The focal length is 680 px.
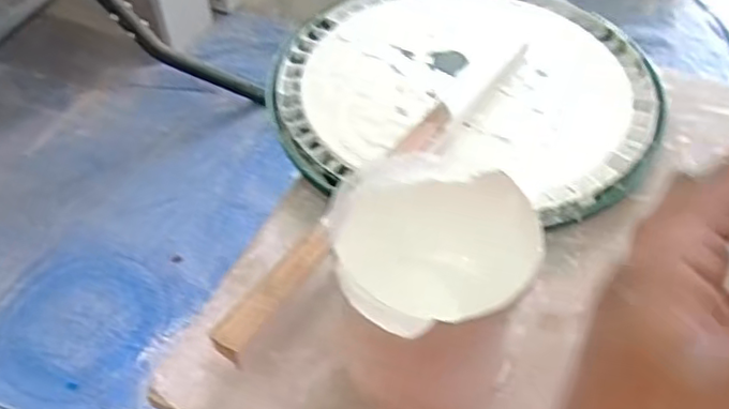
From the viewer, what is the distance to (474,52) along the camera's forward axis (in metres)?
0.56

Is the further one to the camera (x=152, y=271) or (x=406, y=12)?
(x=152, y=271)

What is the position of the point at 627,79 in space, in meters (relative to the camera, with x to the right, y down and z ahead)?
(0.207, -0.098, 0.539)

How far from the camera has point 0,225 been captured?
1.15 meters

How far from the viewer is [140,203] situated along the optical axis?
3.854 feet

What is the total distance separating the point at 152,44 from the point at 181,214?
0.29 m

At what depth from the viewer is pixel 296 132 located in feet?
1.67

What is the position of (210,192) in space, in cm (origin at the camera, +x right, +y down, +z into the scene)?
(-26.6, -2.1, 118.3)

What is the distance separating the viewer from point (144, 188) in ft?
3.94

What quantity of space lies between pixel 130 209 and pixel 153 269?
138mm

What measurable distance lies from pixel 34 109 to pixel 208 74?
0.36 m

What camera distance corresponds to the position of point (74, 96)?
4.474 ft

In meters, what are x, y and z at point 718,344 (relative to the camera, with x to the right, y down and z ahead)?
(0.093, 0.037, 0.179)

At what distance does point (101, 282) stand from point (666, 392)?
1.03m

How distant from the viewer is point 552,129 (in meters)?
0.50

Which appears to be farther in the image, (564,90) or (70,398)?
(70,398)

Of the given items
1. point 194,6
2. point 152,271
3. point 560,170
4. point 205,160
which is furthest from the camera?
point 194,6

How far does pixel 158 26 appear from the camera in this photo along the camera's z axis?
53.16 inches

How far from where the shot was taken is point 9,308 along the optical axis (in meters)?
1.04

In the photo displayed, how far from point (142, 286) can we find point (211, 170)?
252mm

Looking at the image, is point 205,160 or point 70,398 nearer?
point 70,398

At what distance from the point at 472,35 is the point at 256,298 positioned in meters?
0.31

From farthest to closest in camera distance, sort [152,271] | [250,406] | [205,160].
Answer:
[205,160], [152,271], [250,406]
